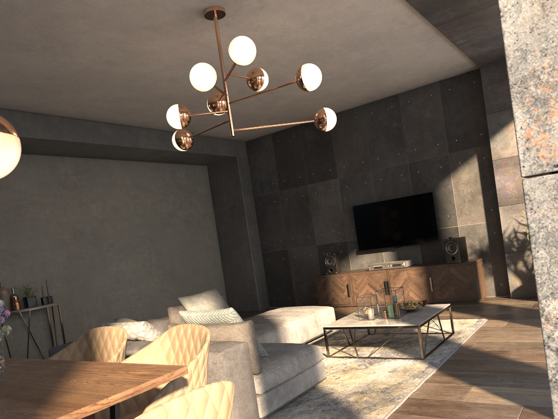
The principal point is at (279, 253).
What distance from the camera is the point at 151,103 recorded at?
5.85 m

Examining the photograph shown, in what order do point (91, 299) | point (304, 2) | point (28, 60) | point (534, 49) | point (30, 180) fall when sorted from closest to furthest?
1. point (534, 49)
2. point (304, 2)
3. point (28, 60)
4. point (30, 180)
5. point (91, 299)

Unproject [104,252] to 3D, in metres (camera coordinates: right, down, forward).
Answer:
(-2.53, -0.01, 6.98)

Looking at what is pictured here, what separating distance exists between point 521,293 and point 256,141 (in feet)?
16.2

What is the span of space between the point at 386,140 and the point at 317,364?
4.56 m

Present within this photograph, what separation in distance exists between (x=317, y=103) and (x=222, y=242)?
3.21m

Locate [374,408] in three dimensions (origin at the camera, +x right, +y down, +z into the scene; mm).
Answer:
(615, 993, 3094)

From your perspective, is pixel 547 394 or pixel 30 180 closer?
pixel 547 394

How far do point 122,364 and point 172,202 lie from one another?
6.44 metres

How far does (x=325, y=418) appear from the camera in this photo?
3059 mm

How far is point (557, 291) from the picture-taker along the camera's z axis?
24.3 inches

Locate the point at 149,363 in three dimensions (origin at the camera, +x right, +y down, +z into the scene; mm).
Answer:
(-645, 542, 2389)

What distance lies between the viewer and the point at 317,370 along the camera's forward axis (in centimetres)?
363

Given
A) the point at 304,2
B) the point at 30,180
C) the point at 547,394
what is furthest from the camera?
the point at 30,180

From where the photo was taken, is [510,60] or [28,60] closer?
[510,60]

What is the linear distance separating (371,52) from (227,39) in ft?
5.67

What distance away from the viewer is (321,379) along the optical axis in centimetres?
367

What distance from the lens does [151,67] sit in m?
4.77

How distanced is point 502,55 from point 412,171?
6.08 ft

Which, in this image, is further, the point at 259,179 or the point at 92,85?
the point at 259,179

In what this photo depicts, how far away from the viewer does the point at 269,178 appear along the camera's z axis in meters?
8.51

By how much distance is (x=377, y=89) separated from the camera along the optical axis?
666cm

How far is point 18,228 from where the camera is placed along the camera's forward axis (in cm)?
602
